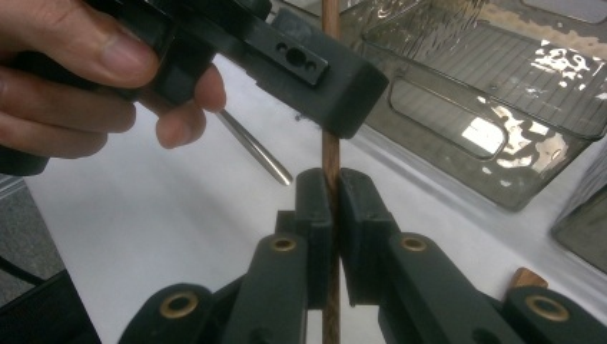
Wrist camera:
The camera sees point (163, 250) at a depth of 20.5 cm.
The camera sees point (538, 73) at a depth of 31.7 cm.
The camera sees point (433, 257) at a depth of 6.3 cm.
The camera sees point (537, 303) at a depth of 5.3 cm.
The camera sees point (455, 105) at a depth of 19.9 cm.
